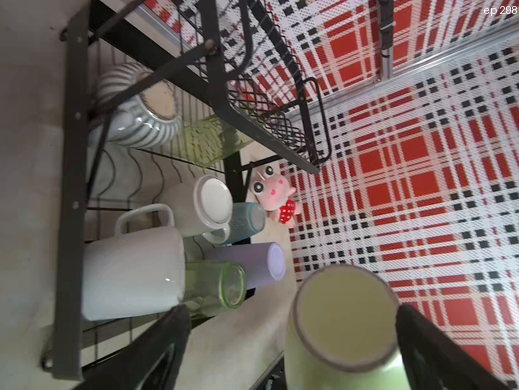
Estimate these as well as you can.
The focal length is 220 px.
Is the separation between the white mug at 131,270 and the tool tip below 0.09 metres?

Nope

